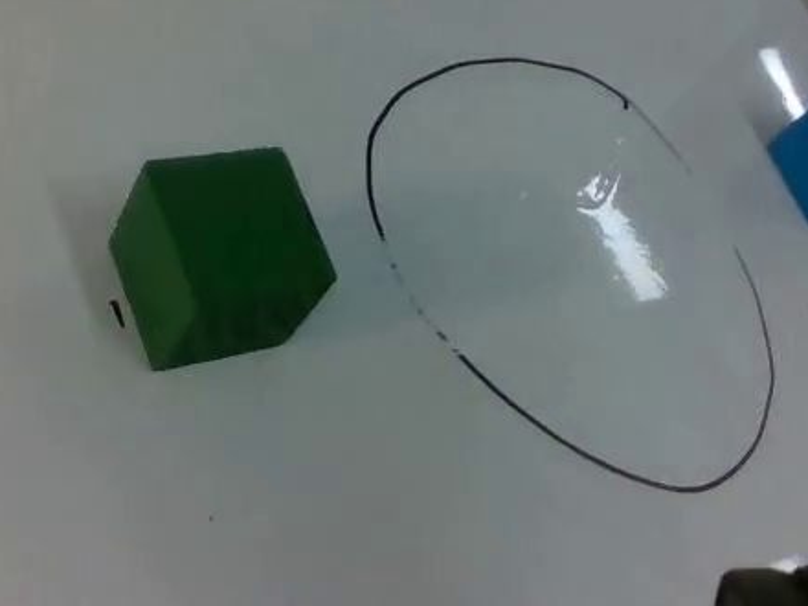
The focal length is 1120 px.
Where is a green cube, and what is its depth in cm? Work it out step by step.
Position in the image: (221, 258)
Edge pixels: (189, 156), (251, 349)
Size in the image = sqrt((251 - 189)^2 + (349 - 156)^2) = 203 px
Real size ≈ 6.7 cm
Depth = focal length * real size / size in the image = 1120 * 6.7 / 203 = 37.0 cm
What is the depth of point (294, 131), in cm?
44.5
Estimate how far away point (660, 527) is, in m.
0.43
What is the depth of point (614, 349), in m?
0.46
